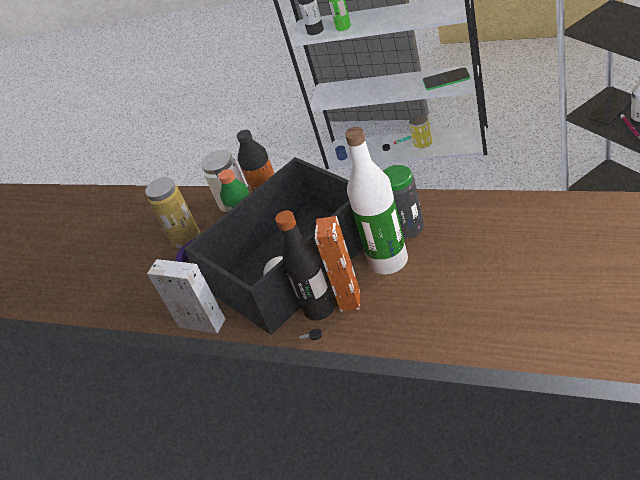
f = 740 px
Q: How do the jar at pixel x=172, y=211 and the spot at x=197, y=156 compare, which is closer to the camera? Use a full sentence.
A: Of the jar at pixel x=172, y=211 and the spot at x=197, y=156, nearest the camera position is the jar at pixel x=172, y=211.
Q: From the camera, how far is the spot at x=545, y=306? I need it in feet. Use a full sentence.
A: The camera is separated from the spot at x=545, y=306 by 4.0 feet.
Q: Can you tell how far the spot at x=433, y=3 is from the camera? I need it in feet. Use a full sentence.
A: The depth of the spot at x=433, y=3 is 8.2 feet.
